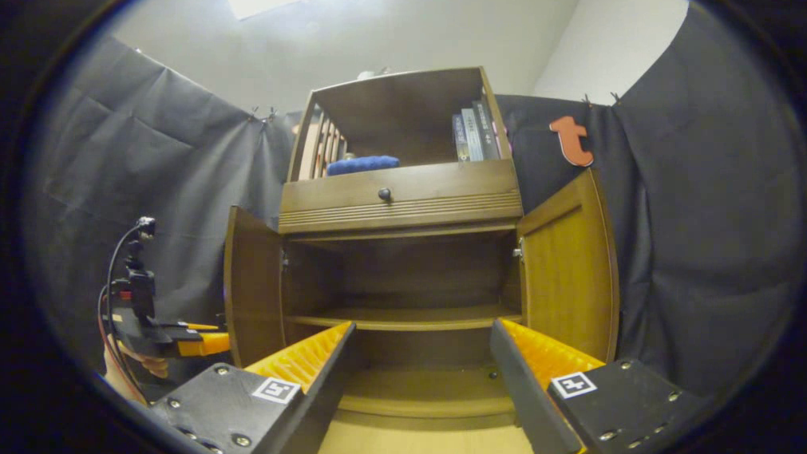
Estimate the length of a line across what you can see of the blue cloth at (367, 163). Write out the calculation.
Real size ≈ 18.0 cm
Edges: (326, 169), (399, 159)
Size in the image = √((399 - 326)² + (169 - 159)²) = 74 px
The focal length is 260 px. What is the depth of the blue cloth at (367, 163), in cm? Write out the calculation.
Depth = focal length · real size / size in the image = 260 · 18.0 / 74 = 63.2 cm
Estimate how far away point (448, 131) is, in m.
0.950
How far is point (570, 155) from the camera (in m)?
0.918
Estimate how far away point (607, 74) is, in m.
1.000
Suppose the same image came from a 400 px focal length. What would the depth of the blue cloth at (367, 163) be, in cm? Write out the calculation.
Depth = focal length · real size / size in the image = 400 · 18.0 / 74 = 97.3 cm
